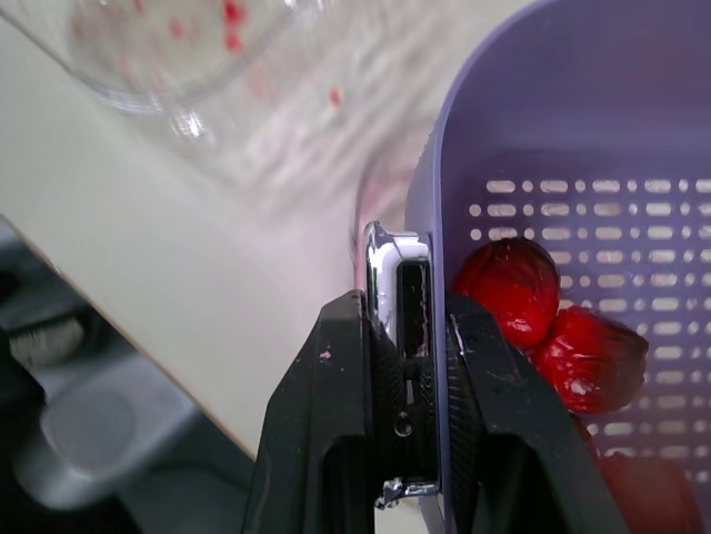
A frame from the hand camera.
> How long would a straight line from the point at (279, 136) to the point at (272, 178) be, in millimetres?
24 mm
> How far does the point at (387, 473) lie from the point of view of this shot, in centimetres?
7.2 cm
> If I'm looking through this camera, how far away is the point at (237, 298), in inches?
9.1 in
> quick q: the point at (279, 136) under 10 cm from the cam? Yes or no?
no
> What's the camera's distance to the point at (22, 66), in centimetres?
24.0 cm
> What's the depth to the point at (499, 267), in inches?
5.2 in
